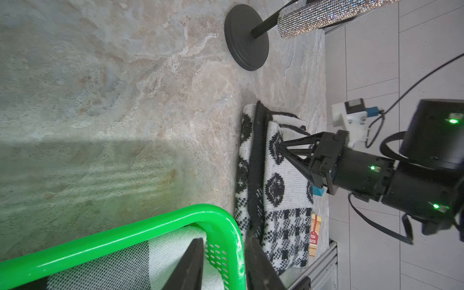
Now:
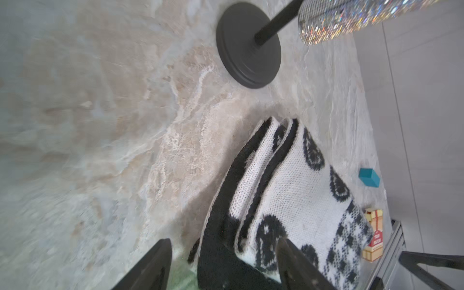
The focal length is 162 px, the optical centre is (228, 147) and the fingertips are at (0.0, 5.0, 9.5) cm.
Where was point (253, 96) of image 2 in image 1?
[241, 72]
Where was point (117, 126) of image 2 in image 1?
[138, 31]
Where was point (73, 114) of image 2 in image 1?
[112, 5]
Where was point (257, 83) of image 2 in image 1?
[248, 64]
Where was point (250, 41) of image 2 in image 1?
[248, 33]
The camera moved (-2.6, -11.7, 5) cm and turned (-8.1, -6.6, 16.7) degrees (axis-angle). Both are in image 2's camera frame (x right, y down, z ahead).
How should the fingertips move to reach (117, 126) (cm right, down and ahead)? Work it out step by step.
Same point in image 1: (138, 31)
Lens distortion: small, but non-square pixels can throw off triangulation
Depth ≈ 15.9 cm
Right of the camera ≈ -10.8 cm
Down from the camera ≈ -1.9 cm
Offset = (right, down, depth) - fingertips = (-10.8, -1.9, 15.9) - (0.0, 5.0, 9.5) = (-10.8, -6.9, 6.4) cm
Between the fingers? no
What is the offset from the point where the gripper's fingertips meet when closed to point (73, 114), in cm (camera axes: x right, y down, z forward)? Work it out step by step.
Same point in image 1: (112, 5)
Lens distortion: small, but non-square pixels can throw off triangulation
Depth ≈ 14.3 cm
Right of the camera = (x - centre x) × depth / focal length = (73 - 228) × 14.3 / 162 = -13.7 cm
Down from the camera = (y - centre y) × depth / focal length = (114 - 147) × 14.3 / 162 = -2.9 cm
Offset = (right, down, depth) - fingertips = (-13.7, -2.9, 14.3) - (0.0, 5.0, 9.5) = (-13.7, -7.9, 4.8) cm
Between the fingers? no
